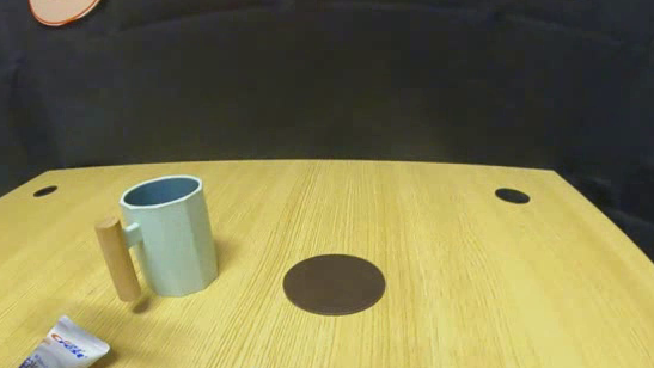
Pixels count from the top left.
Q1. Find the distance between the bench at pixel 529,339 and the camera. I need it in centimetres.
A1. Roughly 24.7 centimeters

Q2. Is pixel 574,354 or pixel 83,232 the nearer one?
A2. Pixel 574,354

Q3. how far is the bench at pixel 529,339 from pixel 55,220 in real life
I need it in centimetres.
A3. Roughly 63.1 centimeters

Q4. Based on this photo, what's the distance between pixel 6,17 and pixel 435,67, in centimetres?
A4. Roughly 95.4 centimeters

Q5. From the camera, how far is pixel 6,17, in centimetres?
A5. Roughly 59.1 centimeters

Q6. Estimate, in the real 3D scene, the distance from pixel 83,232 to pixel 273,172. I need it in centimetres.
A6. Roughly 31.0 centimeters

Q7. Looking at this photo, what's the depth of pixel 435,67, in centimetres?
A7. Roughly 55.8 centimeters

